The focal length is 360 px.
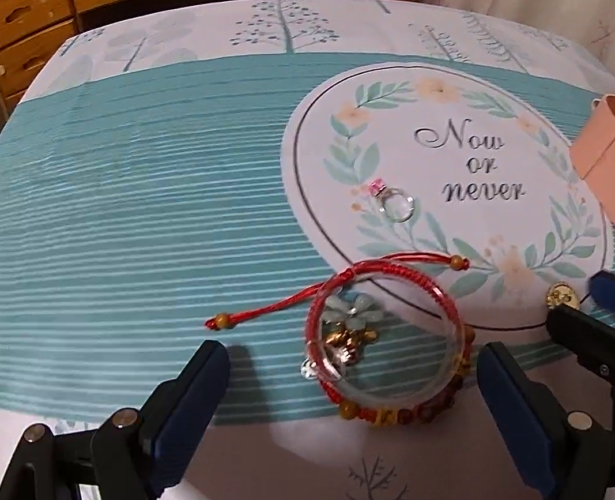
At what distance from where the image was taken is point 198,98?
197 millimetres

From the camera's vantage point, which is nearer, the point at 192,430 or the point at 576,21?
the point at 192,430

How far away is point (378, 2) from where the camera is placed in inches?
11.60

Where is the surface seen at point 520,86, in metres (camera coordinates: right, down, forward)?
(0.168, -0.134, 0.227)

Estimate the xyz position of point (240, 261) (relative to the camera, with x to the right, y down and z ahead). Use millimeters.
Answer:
(-27, 5, 142)

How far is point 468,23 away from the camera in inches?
11.35

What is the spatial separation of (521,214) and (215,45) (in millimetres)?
241

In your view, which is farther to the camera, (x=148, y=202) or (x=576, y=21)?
(x=576, y=21)

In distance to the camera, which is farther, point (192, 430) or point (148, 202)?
point (148, 202)

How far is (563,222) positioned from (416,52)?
6.78 inches

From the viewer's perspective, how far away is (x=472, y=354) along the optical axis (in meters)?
0.123

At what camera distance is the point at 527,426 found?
66 mm

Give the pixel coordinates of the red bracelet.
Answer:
(386, 351)

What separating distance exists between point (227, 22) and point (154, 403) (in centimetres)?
29.5

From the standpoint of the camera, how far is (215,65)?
0.713 ft

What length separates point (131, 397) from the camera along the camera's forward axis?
113 millimetres

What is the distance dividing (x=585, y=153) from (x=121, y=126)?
0.291 meters

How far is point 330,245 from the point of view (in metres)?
0.147
